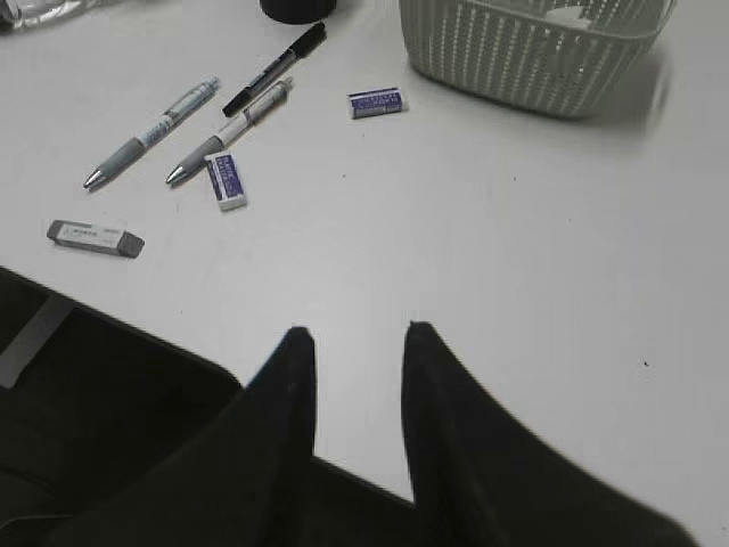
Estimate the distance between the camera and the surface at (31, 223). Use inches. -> 15.8in.
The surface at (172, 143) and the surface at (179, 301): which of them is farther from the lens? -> The surface at (172, 143).
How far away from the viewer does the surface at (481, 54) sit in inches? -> 17.1in.
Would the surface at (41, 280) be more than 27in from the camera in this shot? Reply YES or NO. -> NO.
